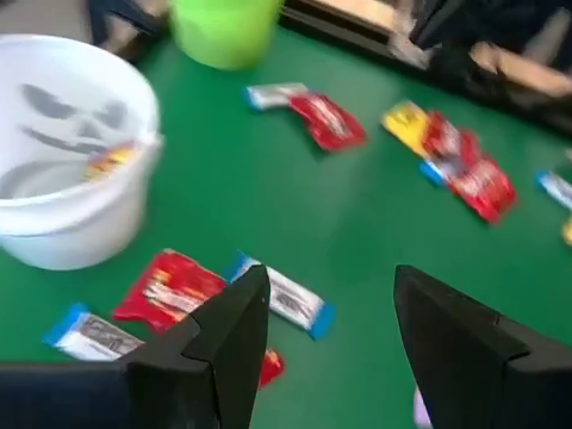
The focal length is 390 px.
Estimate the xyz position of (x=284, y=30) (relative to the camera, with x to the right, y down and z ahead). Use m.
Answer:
(-0.002, -0.263, 0.553)

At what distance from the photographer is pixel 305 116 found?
1.462ft

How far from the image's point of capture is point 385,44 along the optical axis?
22.43 inches

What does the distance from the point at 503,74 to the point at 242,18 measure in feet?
1.311

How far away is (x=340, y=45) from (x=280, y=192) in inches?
11.20

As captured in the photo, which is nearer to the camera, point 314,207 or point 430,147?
point 314,207

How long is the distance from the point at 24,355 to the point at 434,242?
0.364m

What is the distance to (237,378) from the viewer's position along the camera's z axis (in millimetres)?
73

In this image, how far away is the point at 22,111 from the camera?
12.17 inches

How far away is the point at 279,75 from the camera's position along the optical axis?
49.5 centimetres

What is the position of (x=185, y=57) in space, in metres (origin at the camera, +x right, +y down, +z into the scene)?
(-0.123, -0.192, 0.479)

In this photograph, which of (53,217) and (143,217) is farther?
(143,217)

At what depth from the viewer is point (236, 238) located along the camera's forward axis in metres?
0.353

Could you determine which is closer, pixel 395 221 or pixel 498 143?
pixel 395 221

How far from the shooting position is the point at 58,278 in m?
0.306

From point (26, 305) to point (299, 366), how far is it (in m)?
0.209

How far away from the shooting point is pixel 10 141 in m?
0.316

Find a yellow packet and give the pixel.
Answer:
(113,160)
